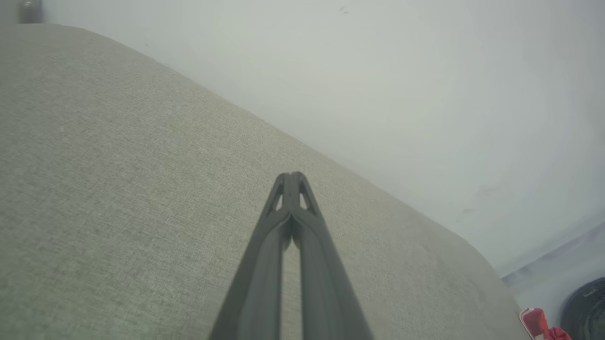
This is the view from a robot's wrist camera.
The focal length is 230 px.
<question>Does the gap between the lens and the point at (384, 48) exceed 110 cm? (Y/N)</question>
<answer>N.</answer>
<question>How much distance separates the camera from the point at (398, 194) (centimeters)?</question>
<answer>Roughly 78.4 cm from the viewpoint.</answer>
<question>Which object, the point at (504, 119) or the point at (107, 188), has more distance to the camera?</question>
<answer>The point at (504, 119) is further away.</answer>
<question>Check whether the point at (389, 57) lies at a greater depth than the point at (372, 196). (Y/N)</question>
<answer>Y.</answer>
